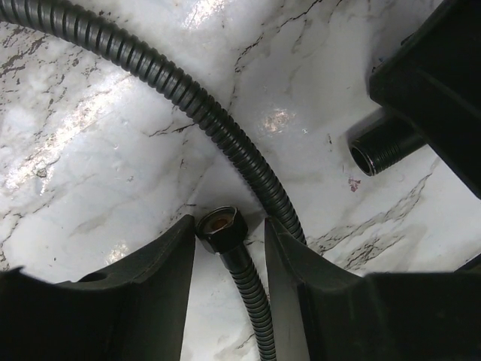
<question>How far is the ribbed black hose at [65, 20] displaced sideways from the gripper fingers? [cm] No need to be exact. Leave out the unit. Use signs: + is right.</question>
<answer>-6</answer>
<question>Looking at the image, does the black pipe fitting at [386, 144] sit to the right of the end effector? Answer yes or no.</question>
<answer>yes</answer>
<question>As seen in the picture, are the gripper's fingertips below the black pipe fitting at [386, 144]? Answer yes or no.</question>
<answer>yes</answer>
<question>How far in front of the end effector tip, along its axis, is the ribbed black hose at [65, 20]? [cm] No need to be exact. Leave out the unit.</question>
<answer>3</answer>
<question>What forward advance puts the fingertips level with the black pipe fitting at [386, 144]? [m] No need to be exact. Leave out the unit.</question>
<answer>0.02</answer>
